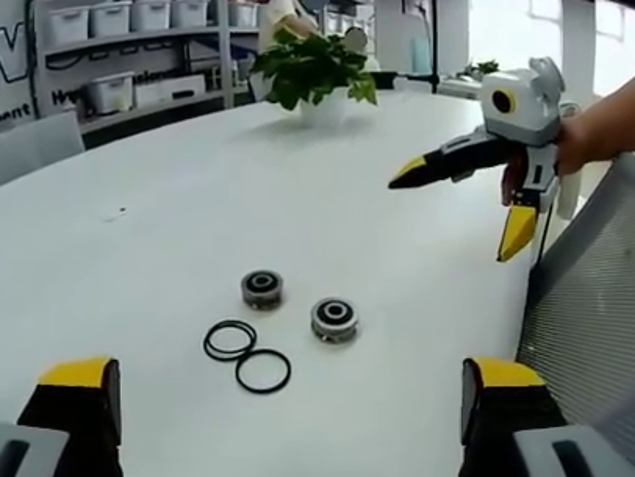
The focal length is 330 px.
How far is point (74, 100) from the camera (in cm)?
206.3
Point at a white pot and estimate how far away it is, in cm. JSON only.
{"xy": [327, 113], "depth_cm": 93.3}
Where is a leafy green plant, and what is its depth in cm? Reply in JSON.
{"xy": [302, 69], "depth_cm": 85.6}
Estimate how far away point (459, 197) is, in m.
0.52
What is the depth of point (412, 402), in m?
0.21
